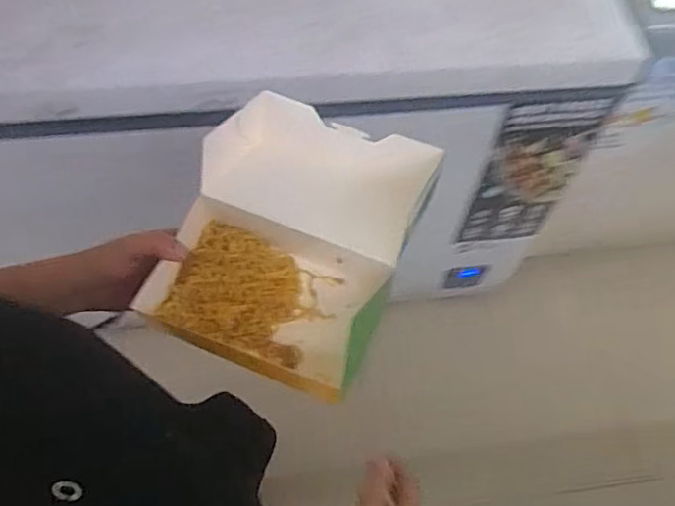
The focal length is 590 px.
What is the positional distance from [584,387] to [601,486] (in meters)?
0.255

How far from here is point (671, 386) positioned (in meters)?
1.561

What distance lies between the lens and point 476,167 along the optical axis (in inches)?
40.99

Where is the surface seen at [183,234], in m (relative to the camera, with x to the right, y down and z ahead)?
(-0.130, -0.015, 0.499)

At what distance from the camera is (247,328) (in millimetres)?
491

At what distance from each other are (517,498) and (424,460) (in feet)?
0.762

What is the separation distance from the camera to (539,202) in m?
1.177

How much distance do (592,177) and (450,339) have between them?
1.996 feet

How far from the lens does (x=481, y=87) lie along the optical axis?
0.863 meters

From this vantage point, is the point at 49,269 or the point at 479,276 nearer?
the point at 49,269

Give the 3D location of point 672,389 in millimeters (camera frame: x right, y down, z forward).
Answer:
(882, 360, 1557)

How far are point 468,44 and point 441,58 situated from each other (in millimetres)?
53

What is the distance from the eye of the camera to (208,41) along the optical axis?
2.789 ft

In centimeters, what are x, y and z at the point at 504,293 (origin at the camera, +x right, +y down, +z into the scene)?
(48.0, 11.7, 169.9)

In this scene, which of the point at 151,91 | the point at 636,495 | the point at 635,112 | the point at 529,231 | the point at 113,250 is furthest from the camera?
the point at 636,495

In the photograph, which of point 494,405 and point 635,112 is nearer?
point 635,112

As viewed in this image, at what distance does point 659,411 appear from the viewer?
153.2 centimetres

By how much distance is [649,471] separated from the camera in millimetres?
1447

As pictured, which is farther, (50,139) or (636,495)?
(636,495)

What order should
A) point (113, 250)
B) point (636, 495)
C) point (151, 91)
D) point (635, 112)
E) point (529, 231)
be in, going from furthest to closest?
1. point (636, 495)
2. point (529, 231)
3. point (635, 112)
4. point (151, 91)
5. point (113, 250)

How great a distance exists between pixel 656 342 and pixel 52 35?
158.7 cm

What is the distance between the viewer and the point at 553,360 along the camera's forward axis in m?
1.620

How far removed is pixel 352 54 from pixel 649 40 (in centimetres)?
49.8
